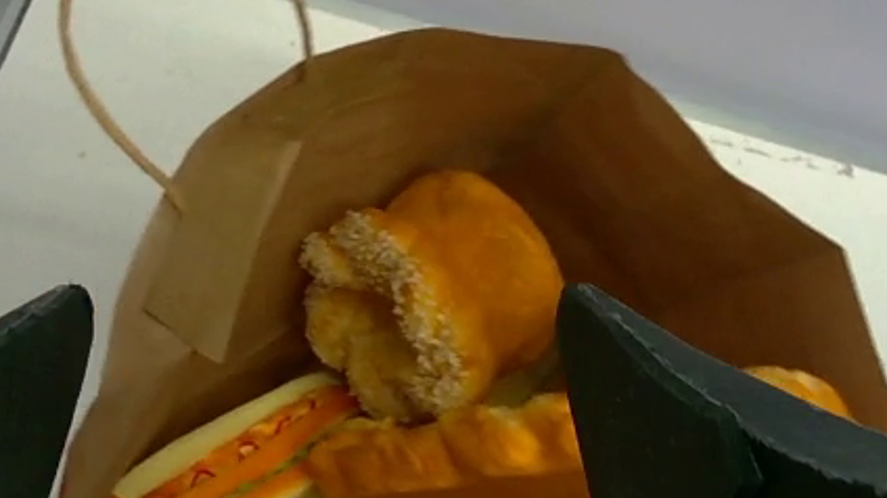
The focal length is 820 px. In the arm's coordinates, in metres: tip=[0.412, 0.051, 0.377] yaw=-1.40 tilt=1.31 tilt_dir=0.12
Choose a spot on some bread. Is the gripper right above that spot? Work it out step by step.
Bread: pixel (434, 293)
Going straight down, the gripper lands at: (237, 450)
Error right in the image ~ 0.075 m
Error up in the image ~ 0.060 m
Image right, in the arm's axes = (cos(yaw), sin(yaw)) = (cos(-1.40), sin(-1.40)) = (0.170, -0.985)
Image up, in the arm's axes = (-sin(yaw), cos(yaw)) = (0.985, 0.170)
Move = error right * image right + error up * image up = 0.075 * (0.170, -0.985) + 0.060 * (0.985, 0.170) = (0.072, -0.064) m
Target = tip + move = (0.412, 0.051) + (0.072, -0.064) = (0.484, -0.013) m
Distance to move = sqrt(0.072**2 + (-0.064)**2) = 0.096 m
Lined up (within 0.02 m)? 0.096 >= 0.02, so no
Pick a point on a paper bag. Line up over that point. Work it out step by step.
Paper bag: pixel (643, 216)
Going straight down, the gripper lands at: (237, 450)
Error right in the image ~ 0.174 m
Error up in the image ~ 0.100 m
Image right, in the arm's axes = (cos(yaw), sin(yaw)) = (cos(-1.40), sin(-1.40)) = (0.170, -0.985)
Image up, in the arm's axes = (-sin(yaw), cos(yaw)) = (0.985, 0.170)
Move = error right * image right + error up * image up = 0.174 * (0.170, -0.985) + 0.100 * (0.985, 0.170) = (0.128, -0.154) m
Target = tip + move = (0.412, 0.051) + (0.128, -0.154) = (0.540, -0.103) m
Distance to move = sqrt(0.128**2 + (-0.154)**2) = 0.200 m
Lined up before moving (within 0.02 m)? 0.200 >= 0.02, so no
